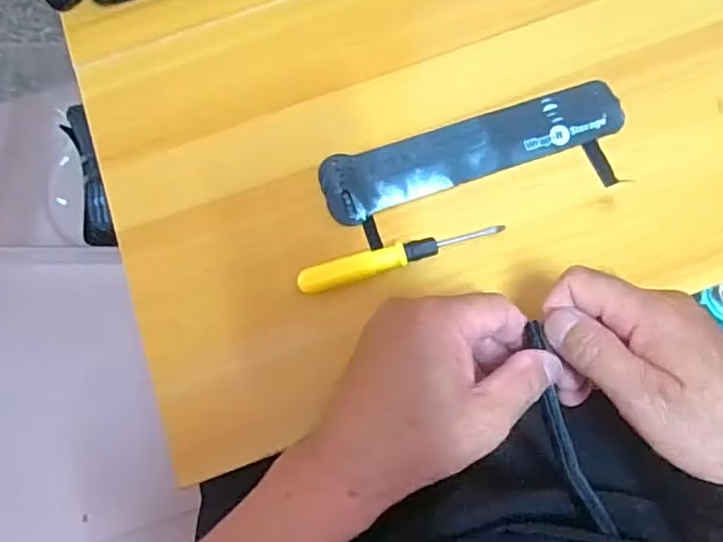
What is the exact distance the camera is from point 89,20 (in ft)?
1.485

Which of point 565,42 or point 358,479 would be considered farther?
point 565,42

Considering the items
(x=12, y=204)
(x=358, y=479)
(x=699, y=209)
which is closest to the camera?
(x=358, y=479)

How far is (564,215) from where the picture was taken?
387mm

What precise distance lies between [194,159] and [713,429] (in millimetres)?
331

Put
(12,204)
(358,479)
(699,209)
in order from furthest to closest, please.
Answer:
(12,204) → (699,209) → (358,479)

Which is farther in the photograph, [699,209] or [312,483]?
[699,209]

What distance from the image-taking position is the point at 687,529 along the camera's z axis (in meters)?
0.409

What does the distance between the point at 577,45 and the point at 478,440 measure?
281 mm

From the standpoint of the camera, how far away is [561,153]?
39.7 centimetres

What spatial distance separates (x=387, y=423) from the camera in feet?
0.897

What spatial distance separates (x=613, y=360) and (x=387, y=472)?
0.376 ft

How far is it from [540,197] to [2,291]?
84.1 centimetres

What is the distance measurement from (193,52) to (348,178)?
0.135 meters

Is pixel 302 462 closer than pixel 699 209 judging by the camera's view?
Yes

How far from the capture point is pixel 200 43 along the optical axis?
0.418 meters

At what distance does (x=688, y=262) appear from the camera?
0.373 m

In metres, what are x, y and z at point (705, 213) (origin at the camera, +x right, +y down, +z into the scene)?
(0.221, -0.036, 0.381)

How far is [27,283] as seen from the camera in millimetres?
942

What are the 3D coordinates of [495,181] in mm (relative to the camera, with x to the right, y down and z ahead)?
(88, -58, 396)

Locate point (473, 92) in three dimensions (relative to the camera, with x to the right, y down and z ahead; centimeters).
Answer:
(7.7, -12.2, 41.4)

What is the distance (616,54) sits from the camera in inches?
15.93

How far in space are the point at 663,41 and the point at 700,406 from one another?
267 millimetres
